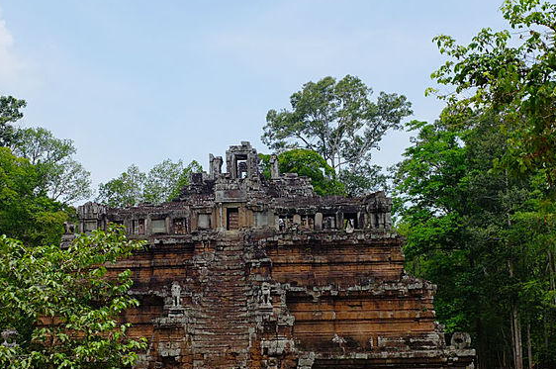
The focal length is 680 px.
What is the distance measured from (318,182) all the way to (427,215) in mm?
12940

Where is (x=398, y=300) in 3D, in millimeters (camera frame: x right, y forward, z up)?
(4284, 24504, -4159)

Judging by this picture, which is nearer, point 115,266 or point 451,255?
point 115,266

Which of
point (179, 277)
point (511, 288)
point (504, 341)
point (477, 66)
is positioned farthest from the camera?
point (504, 341)

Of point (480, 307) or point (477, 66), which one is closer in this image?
point (477, 66)

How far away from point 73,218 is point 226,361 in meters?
25.2

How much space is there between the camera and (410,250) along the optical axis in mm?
35453

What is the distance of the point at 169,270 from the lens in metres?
27.3

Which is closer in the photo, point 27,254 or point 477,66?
point 477,66

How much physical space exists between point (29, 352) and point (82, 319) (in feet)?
5.86

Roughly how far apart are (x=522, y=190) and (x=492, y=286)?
4909 mm

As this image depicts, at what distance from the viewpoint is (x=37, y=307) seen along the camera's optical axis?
54.3 feet

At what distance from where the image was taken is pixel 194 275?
1039 inches

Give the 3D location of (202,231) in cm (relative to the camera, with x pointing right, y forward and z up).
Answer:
(-326, 2893, -204)

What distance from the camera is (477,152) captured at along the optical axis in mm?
36945

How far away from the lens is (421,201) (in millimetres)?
37009

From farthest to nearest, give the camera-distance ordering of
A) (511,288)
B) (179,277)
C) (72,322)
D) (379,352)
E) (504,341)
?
(504,341), (511,288), (179,277), (379,352), (72,322)

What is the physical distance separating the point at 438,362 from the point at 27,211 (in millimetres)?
25403

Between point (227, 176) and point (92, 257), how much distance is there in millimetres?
14394

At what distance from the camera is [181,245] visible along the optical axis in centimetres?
2755

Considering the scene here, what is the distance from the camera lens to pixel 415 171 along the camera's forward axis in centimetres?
3647

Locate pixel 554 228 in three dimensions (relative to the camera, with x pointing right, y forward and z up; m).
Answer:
(12.75, 32.54, -2.06)

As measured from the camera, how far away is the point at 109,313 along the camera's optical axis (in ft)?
59.2
